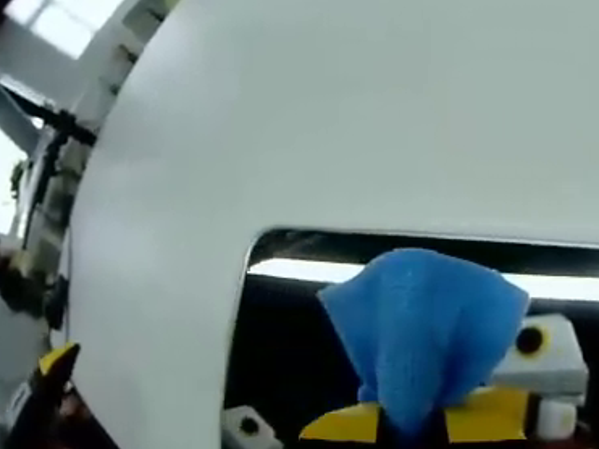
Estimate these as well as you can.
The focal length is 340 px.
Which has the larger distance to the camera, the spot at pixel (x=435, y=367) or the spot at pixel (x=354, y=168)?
the spot at pixel (x=354, y=168)
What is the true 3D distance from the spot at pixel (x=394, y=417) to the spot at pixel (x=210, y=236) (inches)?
roughly 7.4 in
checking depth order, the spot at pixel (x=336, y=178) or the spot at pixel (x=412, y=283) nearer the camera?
the spot at pixel (x=412, y=283)
